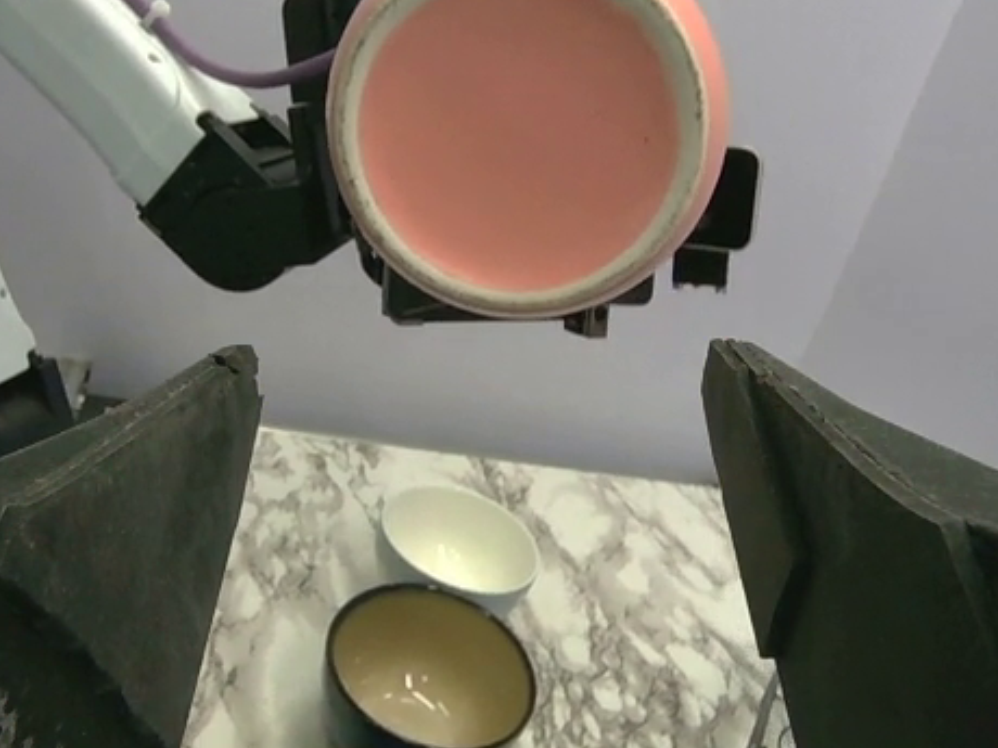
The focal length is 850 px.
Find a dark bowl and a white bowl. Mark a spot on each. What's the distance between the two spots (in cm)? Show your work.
Dark bowl: pixel (430, 673), depth ≈ 52.0 cm
White bowl: pixel (458, 543), depth ≈ 64.0 cm
Difference in the image plane ≈ 4.1 cm
Depth difference = 64.0 − 52.0 = 12.0 cm
Total distance = √(difference in the image plane² + depth difference²) = √(4.1² + 12.0²) = 12.7 cm
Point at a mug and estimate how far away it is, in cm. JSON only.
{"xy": [523, 120], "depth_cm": 12.8}
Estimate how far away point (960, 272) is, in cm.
83.5
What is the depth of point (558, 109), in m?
0.128
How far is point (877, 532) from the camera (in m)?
0.081
